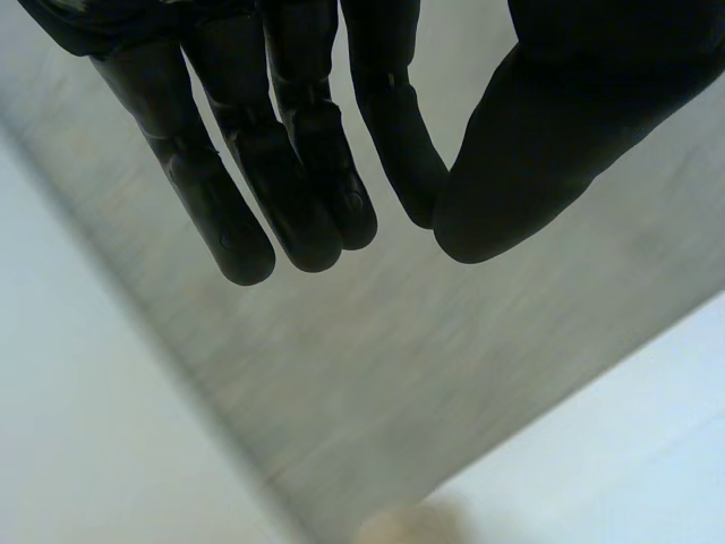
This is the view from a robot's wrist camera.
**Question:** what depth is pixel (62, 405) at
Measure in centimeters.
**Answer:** 45.3 centimeters

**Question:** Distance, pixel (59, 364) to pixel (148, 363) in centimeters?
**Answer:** 10.3 centimeters

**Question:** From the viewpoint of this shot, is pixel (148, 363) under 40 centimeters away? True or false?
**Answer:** False

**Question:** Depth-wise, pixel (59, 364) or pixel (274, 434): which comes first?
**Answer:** Pixel (59, 364)

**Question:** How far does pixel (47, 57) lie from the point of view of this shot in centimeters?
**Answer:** 56.4 centimeters

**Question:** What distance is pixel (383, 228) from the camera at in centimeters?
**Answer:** 57.0 centimeters

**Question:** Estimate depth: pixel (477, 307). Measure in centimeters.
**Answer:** 57.4 centimeters

